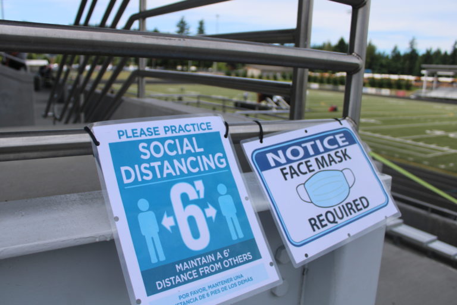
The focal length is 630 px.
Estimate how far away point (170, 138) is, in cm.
97.7
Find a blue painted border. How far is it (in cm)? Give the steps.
Location: (338, 225)
Edge pixels: (257, 171), (385, 205)
Span in the image = sqrt((385 - 257)^2 + (205 - 171)^2) = 132 px
Physical span ≈ 22.1 cm
Depth = focal length * physical span / span in the image = 630 * 22.1 / 132 = 105.5 cm
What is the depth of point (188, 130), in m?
1.00
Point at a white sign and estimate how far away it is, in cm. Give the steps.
Location: (319, 187)
Edge pixels: (271, 136), (360, 231)
Span in the image = sqrt((360 - 271)^2 + (231 - 136)^2) = 130 px
Physical span ≈ 22.9 cm
Depth = focal length * physical span / span in the image = 630 * 22.9 / 130 = 111.0 cm
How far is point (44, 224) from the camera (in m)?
0.93
